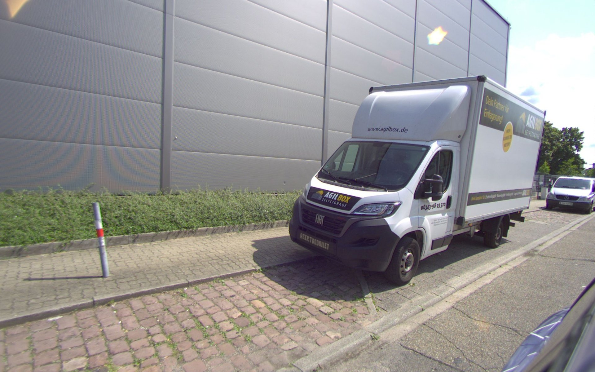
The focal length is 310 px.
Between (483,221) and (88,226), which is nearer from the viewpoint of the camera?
(88,226)

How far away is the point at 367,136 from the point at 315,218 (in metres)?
1.89

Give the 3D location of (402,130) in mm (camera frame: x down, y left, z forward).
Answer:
(-835, -1805, 5097)

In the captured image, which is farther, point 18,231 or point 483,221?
point 483,221

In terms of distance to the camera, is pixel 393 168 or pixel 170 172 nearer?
pixel 393 168

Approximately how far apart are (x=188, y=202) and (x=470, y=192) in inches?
219

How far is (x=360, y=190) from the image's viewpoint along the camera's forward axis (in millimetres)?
4495

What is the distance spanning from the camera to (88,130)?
6.24 meters

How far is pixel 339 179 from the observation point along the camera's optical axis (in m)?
5.09

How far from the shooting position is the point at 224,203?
694 cm

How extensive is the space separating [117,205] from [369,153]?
515 cm

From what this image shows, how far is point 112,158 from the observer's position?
6508 millimetres

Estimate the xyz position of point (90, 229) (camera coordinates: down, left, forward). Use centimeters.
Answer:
(76, 339, 512)

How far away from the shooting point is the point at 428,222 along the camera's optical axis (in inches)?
178

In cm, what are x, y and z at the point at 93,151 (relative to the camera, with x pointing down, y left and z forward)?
(-61, 411, 632)

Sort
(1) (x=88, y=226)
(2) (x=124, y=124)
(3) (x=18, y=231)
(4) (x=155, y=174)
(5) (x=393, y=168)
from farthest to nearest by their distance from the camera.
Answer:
(4) (x=155, y=174) → (2) (x=124, y=124) → (5) (x=393, y=168) → (1) (x=88, y=226) → (3) (x=18, y=231)

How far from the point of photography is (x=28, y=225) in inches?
186

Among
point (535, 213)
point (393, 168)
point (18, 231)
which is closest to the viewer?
point (18, 231)

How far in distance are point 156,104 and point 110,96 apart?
35.8 inches

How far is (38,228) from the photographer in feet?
15.6

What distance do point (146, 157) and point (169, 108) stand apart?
48.2 inches

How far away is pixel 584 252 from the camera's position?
681cm

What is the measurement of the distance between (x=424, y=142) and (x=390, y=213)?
4.50ft
